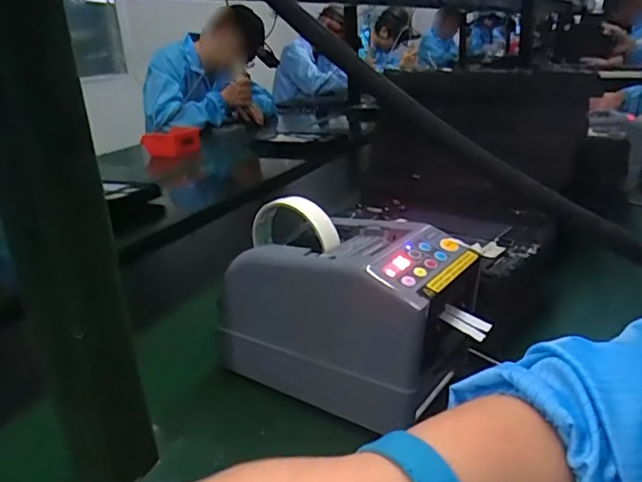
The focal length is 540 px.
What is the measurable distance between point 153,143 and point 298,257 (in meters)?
1.266

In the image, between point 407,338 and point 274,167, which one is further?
point 274,167

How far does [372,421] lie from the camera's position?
39.1cm

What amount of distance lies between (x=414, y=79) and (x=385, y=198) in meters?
0.151

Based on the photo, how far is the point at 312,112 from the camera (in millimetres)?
2476

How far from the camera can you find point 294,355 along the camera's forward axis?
42.4 cm

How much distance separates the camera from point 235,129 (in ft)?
6.292

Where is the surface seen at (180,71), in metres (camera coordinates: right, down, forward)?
(-0.503, -0.608, 1.923)

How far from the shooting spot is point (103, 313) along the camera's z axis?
0.326 meters

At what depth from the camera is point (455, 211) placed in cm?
65.8

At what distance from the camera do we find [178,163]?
61.15 inches

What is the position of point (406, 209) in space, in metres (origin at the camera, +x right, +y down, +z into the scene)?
(0.107, -0.039, 0.667)

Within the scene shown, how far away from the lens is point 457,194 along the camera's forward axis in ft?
2.238

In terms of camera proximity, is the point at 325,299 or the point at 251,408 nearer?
the point at 325,299

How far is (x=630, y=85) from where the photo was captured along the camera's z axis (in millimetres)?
1290

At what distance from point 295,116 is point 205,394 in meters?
2.153

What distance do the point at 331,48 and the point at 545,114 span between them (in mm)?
2305

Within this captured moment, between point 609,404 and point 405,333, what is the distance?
0.449ft

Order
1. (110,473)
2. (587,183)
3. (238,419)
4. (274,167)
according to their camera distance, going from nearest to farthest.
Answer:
1. (110,473)
2. (238,419)
3. (587,183)
4. (274,167)

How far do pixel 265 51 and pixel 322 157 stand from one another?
61.9 cm

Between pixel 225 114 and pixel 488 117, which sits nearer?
pixel 488 117

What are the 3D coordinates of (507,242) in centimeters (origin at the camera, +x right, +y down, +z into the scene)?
(18.7, 0.2, 53.6)

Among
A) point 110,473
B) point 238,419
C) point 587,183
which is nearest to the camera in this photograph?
point 110,473
